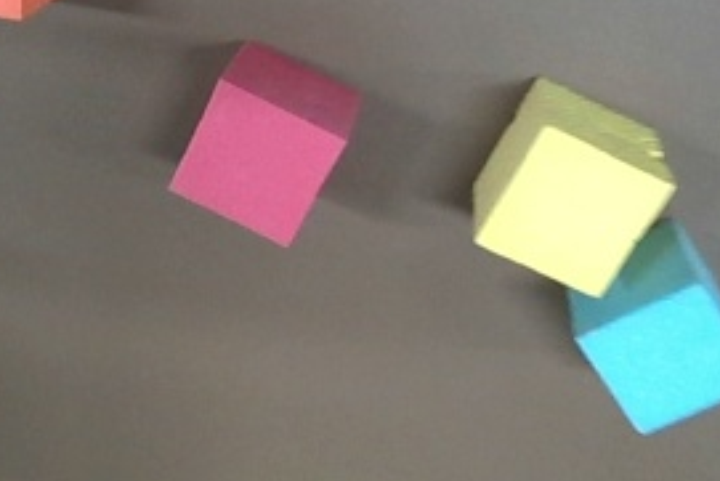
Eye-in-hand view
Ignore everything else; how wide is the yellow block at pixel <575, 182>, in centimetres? I'd say 7.4 cm.
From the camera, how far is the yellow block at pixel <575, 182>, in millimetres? The depth is 422 mm.
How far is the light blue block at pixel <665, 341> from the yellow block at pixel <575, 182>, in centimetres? Roughly 8.5 cm in a straight line.
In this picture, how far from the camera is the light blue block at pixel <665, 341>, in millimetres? 440 mm from the camera.
